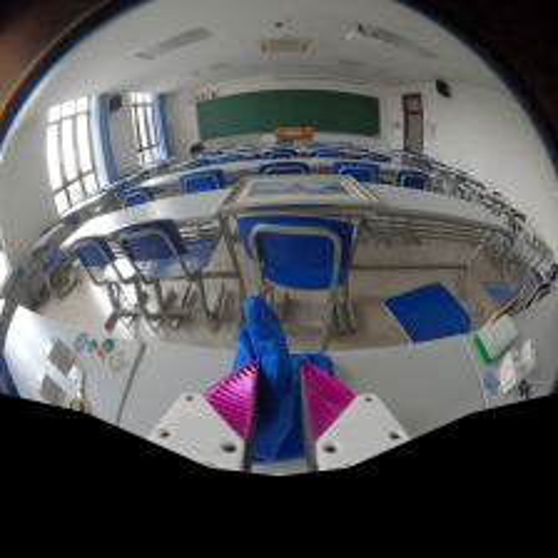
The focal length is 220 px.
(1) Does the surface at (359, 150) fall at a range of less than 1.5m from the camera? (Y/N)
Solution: N
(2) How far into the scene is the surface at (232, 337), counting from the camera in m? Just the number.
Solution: 1.32
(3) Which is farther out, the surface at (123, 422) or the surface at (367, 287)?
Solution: surface at (367, 287)
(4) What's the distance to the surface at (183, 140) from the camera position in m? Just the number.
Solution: 5.17
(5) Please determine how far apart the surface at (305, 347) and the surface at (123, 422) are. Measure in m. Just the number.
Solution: 1.09
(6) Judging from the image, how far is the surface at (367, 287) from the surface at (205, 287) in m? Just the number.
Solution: 1.28
